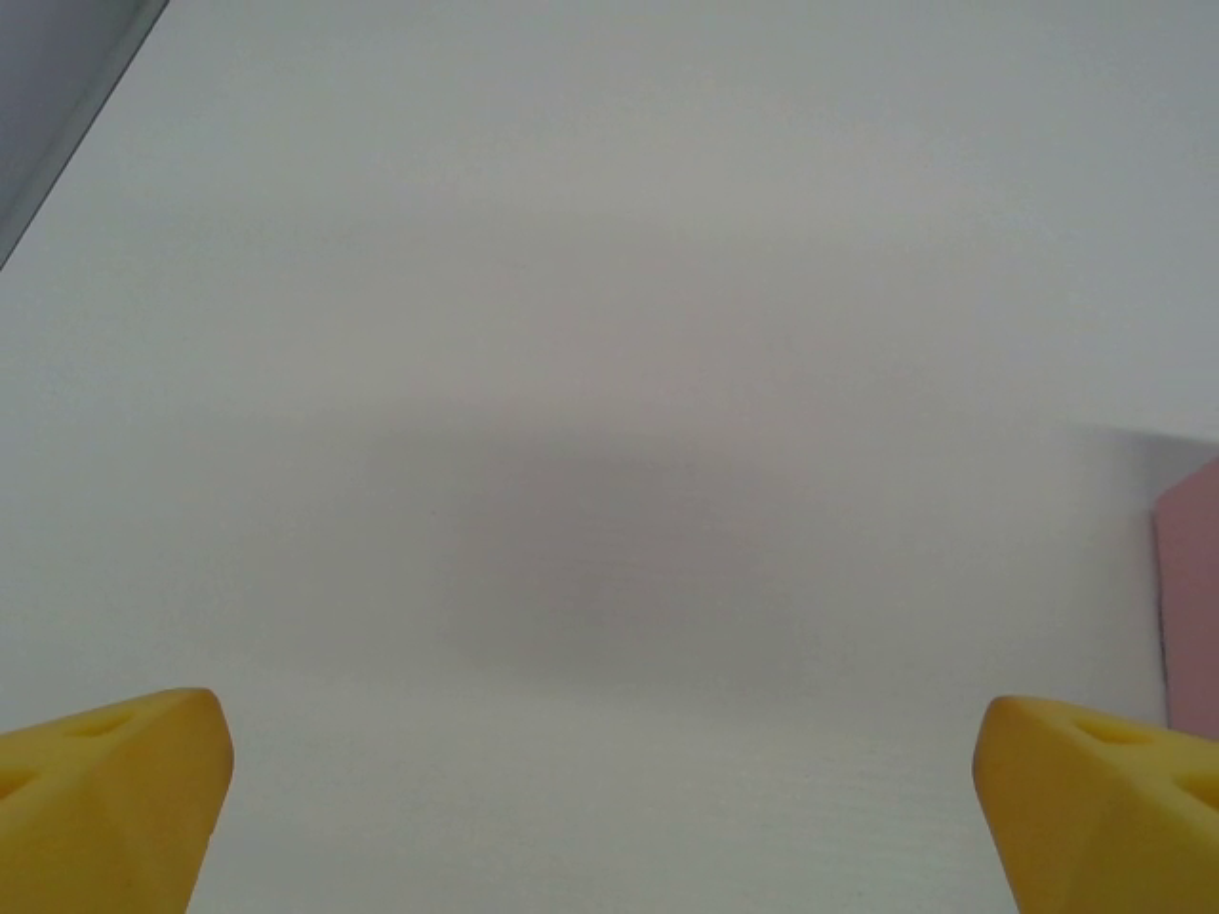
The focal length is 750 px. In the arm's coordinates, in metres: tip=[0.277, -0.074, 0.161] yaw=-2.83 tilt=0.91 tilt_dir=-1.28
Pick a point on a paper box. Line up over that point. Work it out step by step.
Paper box: pixel (1191, 593)
Where the gripper would land: (606, 783)
Offset right in the picture ≈ 0.189 m
Offset up in the picture ≈ 0.057 m
Picture right, in the arm's axes = (cos(yaw), sin(yaw)) = (cos(-2.83), sin(-2.83)) = (-0.952, -0.307)
Picture up, in the arm's axes = (-sin(yaw), cos(yaw)) = (0.307, -0.952)
Move = offset right × picture right + offset up × picture up = 0.189 × (-0.952, -0.307) + 0.057 × (0.307, -0.952) = (-0.162, -0.112) m
Target = tip + move = (0.277, -0.074) + (-0.162, -0.112) = (0.115, -0.186) m
Distance to move = √((-0.162)² + (-0.112)²) = 0.197 m
Lined up to begin with (within 0.02 m)? 0.197 ≥ 0.02, so no
